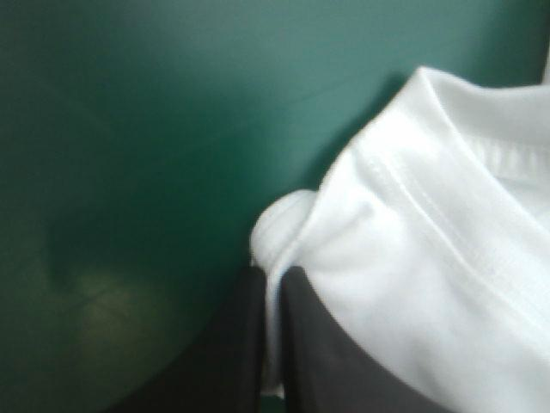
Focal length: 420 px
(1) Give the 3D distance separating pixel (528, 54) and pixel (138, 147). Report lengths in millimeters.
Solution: 113 mm
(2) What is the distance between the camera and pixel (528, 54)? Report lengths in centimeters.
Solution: 12.3 cm
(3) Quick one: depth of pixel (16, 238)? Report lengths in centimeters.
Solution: 11.8 cm
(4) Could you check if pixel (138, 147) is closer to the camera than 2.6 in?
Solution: Nope
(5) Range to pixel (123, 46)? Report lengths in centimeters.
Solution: 11.2 cm
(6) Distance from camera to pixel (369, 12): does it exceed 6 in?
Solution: Nope
